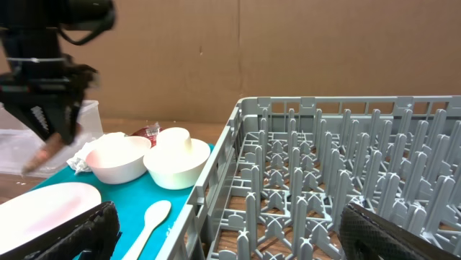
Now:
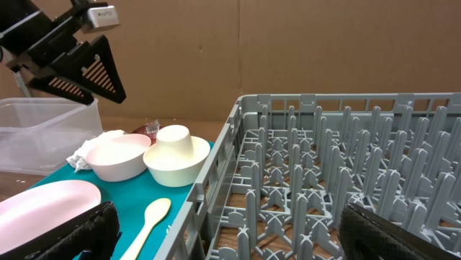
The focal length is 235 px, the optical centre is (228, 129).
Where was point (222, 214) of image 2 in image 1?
[222, 216]
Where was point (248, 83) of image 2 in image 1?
[248, 86]
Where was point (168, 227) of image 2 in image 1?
[169, 229]
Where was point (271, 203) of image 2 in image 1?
[271, 206]
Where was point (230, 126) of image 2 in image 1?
[230, 128]
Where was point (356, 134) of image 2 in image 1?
[355, 137]
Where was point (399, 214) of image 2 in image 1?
[399, 217]
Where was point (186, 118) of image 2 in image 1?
[186, 121]
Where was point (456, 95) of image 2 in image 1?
[455, 98]
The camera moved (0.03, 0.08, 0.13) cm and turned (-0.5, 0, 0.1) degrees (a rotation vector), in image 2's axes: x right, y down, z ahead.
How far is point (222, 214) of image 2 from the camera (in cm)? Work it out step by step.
In image 1: (222, 216)
Lens distortion: small
Corrected for the turn = (222, 216) rotated by (0.5, 0, -0.1) degrees = (222, 214)
Disparity in x = 222 − 222 = 0 px, too small to triangulate
Depth ≈ 32.4 cm
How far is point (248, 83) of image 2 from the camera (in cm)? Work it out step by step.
In image 1: (248, 86)
Lens distortion: small
Corrected for the turn = (248, 86) rotated by (0.5, 0, -0.1) degrees = (248, 84)
Disparity in y = 84 − 83 = 1 px, too small to triangulate
Depth ≈ 60.5 cm
